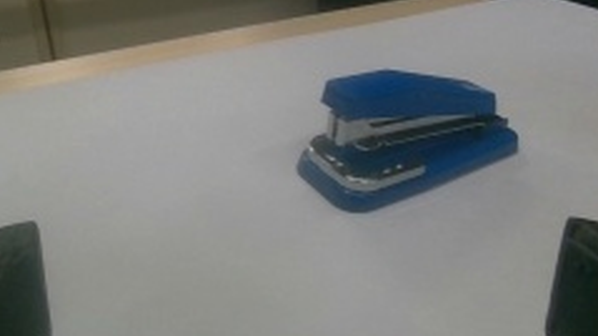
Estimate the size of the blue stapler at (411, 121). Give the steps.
True size ≈ 11.8 cm
Edge pixels: (299, 166), (487, 91)
Size in pixels = √((487 - 299)² + (166 - 91)²) = 202 px
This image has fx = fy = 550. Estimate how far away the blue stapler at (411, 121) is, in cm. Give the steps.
Depth = focal length × true size / size in pixels = 550 × 11.8 / 202 = 32.1 cm
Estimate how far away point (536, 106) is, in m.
0.379
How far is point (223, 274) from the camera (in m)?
0.242
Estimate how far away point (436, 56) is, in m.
0.454
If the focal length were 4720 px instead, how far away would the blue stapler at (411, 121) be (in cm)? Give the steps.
Depth = focal length × true size / size in pixels = 4720 × 11.8 / 202 = 275.7 cm
